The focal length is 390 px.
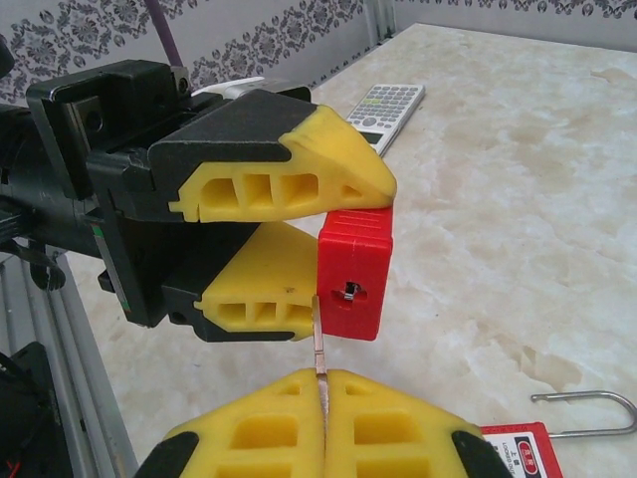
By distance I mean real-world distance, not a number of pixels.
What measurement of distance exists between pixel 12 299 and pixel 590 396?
63.3 centimetres

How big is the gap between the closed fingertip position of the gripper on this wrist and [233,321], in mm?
60

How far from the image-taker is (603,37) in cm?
50.5

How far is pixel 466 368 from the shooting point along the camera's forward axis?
291 millimetres

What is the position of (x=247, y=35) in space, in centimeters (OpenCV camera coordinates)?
(-11.7, -33.9, 63.5)

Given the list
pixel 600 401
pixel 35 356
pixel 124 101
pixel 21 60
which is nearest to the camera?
pixel 124 101

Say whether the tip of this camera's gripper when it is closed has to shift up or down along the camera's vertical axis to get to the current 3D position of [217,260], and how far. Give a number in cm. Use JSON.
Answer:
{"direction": "up", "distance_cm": 2.9}

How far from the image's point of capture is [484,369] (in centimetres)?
28.7

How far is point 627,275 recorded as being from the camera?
0.303m

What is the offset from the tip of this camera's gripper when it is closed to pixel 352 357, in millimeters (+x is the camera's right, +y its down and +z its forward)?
(27, 58, 228)

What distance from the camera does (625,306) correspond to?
0.945 feet

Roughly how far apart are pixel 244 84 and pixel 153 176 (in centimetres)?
10.3

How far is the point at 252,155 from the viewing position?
0.107 meters

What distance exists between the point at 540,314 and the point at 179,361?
1.034ft

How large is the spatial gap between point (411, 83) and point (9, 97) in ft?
1.772

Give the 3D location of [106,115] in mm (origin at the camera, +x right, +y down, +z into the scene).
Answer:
(-65, -40, 120)

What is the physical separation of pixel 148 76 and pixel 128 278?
0.068 metres

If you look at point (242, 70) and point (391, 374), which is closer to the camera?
point (391, 374)

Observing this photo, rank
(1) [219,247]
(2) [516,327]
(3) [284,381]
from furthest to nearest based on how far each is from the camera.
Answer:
1. (2) [516,327]
2. (1) [219,247]
3. (3) [284,381]

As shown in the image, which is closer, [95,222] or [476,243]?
[95,222]

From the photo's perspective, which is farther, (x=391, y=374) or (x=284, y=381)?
(x=391, y=374)

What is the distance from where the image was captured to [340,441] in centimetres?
6.1

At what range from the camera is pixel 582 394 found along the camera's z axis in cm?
25.7

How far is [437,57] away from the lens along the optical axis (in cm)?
61.1

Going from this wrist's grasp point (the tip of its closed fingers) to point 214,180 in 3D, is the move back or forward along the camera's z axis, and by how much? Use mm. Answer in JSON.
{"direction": "forward", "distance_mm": 22}

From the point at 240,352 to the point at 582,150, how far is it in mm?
397

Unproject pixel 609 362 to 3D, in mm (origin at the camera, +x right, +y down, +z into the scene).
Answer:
(200, 82, 266)
